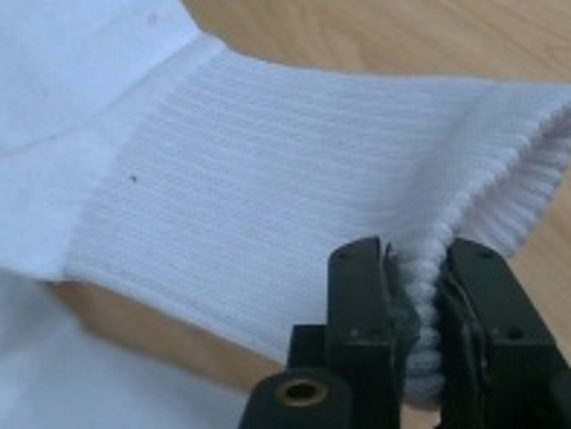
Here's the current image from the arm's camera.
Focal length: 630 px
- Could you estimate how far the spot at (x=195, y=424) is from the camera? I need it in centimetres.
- 17.8 cm
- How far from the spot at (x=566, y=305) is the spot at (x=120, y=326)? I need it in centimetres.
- 13.8 cm
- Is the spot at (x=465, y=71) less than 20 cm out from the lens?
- No
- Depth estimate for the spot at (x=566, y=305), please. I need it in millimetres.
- 182 mm
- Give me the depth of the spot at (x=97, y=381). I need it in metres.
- 0.192 m
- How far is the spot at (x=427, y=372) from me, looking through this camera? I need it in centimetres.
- 8.8 cm
